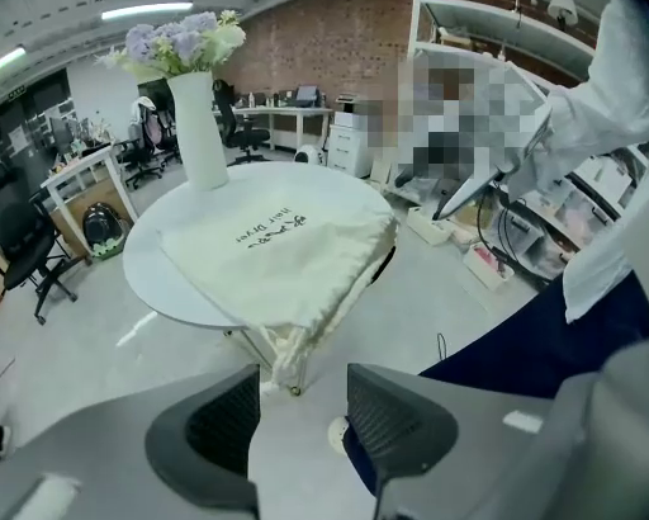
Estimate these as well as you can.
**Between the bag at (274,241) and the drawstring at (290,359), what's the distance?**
It's about 5.8 inches.

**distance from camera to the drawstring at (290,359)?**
The camera is 5.1 inches from the drawstring at (290,359).

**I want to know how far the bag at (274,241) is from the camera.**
Roughly 9.2 inches.

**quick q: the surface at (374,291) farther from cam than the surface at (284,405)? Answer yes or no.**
yes

